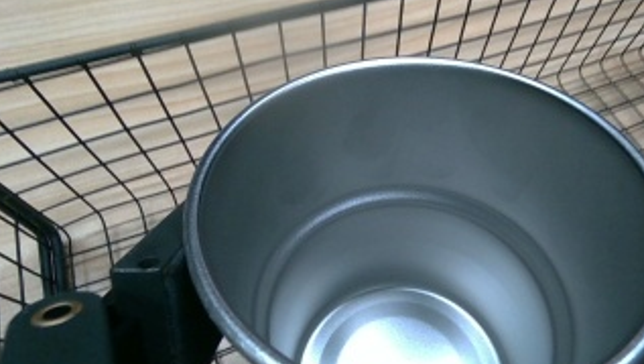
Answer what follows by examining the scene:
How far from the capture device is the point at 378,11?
23.4cm

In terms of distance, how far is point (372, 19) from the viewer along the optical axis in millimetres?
231

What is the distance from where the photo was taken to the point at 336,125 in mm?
92

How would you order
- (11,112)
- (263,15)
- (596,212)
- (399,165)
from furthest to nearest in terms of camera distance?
(11,112) → (263,15) → (399,165) → (596,212)

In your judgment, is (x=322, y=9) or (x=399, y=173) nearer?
(x=399, y=173)

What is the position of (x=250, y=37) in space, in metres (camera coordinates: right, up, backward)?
(-0.035, 0.072, -0.225)

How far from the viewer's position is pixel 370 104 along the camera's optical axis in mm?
91

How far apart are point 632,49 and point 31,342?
0.872 feet

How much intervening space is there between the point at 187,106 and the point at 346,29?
0.289 feet

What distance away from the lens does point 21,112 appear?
208mm

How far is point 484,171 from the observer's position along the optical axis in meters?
0.094

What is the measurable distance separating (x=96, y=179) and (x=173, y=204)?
0.035 metres

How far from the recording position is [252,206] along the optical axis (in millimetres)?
84

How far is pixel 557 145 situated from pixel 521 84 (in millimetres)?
14

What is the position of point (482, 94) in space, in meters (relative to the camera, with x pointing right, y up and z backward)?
(0.032, 0.018, -0.086)

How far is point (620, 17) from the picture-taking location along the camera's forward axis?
0.226 m

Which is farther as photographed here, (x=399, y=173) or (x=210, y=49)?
(x=210, y=49)
